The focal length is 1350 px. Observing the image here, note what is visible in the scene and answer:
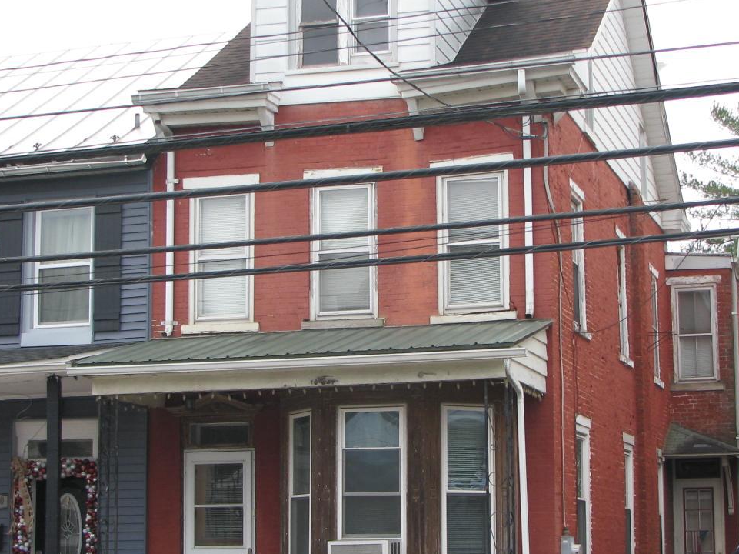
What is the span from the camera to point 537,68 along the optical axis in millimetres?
15296

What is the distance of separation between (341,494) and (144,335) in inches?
139

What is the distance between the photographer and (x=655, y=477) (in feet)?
68.4

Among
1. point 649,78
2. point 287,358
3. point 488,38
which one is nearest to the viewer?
point 287,358

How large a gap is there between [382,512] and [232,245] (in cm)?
516

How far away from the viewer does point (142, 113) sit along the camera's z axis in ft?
61.8

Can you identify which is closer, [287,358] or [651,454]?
[287,358]

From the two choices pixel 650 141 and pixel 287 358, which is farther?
pixel 650 141

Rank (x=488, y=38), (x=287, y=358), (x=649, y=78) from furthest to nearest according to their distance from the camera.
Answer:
(x=649, y=78) → (x=488, y=38) → (x=287, y=358)

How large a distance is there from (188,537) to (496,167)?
805cm

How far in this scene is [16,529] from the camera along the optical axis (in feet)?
56.2

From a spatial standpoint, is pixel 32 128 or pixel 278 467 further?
pixel 32 128

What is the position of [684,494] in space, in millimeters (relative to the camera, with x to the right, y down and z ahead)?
(5380, 3715, 22972)

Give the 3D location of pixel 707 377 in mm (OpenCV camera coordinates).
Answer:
(5860, 1742, 23346)

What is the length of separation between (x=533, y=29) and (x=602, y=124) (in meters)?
2.03

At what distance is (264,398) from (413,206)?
2.93 metres

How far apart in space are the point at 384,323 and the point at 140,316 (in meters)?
3.27

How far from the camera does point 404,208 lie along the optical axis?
16.4 metres

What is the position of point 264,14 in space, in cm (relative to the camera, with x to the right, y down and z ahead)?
(-133, -332, 1710)

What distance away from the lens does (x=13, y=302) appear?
692 inches

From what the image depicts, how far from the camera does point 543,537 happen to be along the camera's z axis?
15.2 metres

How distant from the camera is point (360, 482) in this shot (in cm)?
1530

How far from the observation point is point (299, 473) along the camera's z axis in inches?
623
